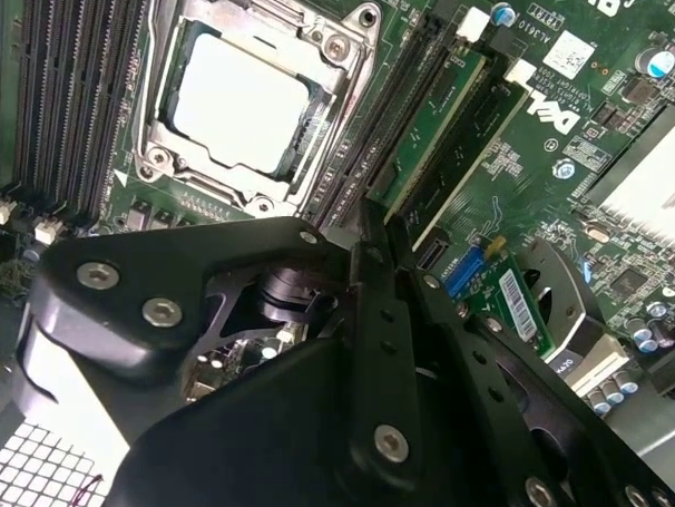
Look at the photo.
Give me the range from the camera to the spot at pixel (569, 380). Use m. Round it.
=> 0.21 metres.
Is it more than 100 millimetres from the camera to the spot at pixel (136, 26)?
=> Yes.
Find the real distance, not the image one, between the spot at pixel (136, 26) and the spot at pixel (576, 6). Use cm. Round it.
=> 15 centimetres.
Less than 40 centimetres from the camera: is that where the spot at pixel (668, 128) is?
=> Yes.
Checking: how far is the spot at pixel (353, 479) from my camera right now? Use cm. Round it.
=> 6 centimetres.
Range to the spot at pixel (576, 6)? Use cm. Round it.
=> 14 centimetres.
